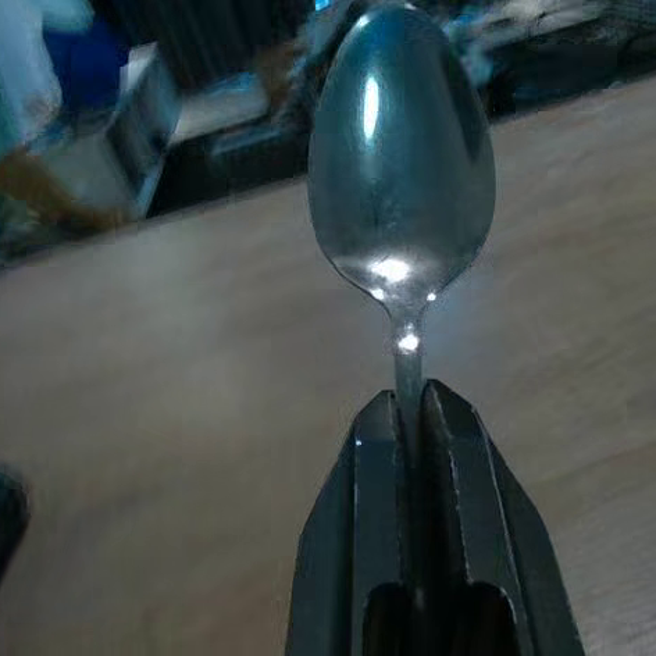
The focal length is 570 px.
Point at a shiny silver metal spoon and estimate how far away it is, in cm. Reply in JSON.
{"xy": [402, 181], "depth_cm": 11.8}
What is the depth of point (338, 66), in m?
0.127
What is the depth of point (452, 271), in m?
0.122
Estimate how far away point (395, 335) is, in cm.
11.7
